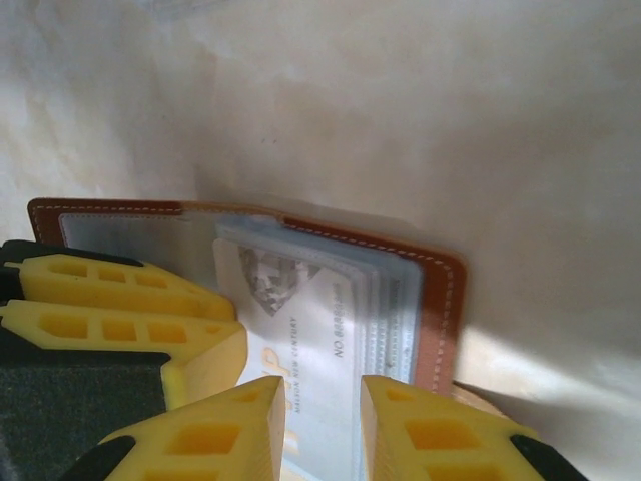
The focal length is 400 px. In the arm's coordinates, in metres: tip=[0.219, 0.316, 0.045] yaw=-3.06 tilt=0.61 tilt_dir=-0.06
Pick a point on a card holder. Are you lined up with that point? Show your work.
Card holder: pixel (444, 268)
Going straight down, the gripper lands at: (367, 347)
Gap right in the picture ≈ 0.015 m
Gap up in the picture ≈ 0.025 m
Picture right, in the arm's axes = (cos(yaw), sin(yaw)) = (cos(-3.06), sin(-3.06)) = (-0.997, -0.082)
Picture up, in the arm's axes = (-sin(yaw), cos(yaw)) = (0.082, -0.997)
Move = gap right * picture right + gap up * picture up = 0.015 * (-0.997, -0.082) + 0.025 * (0.082, -0.997) = (-0.013, -0.026) m
Goal = tip + move = (0.219, 0.316) + (-0.013, -0.026) = (0.206, 0.290) m
Length of the move = sqrt((-0.013)^2 + (-0.026)^2) = 0.029 m
Lined up (within 0.02 m)? 0.029 >= 0.02, so no
